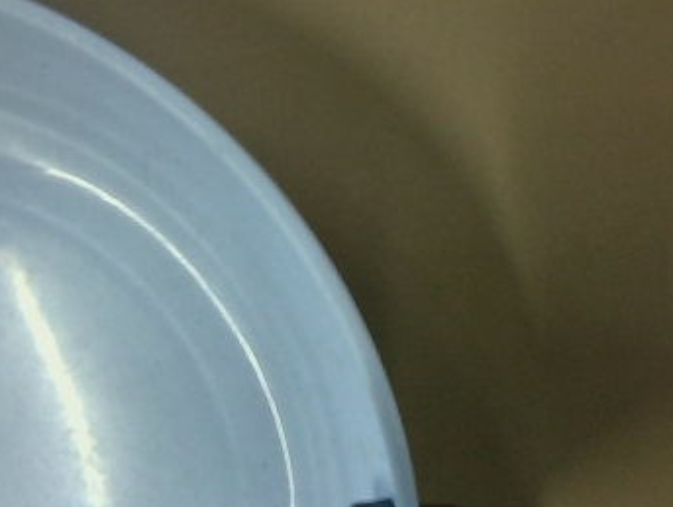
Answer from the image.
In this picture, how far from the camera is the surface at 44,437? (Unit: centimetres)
18.2 cm
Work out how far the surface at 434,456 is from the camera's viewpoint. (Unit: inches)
6.7 in
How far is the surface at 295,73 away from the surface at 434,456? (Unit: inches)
2.9 in
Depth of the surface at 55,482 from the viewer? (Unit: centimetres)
18.5 cm
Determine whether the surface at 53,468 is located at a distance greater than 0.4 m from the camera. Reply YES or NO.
NO
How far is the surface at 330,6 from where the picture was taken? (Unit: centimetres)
15.2 cm
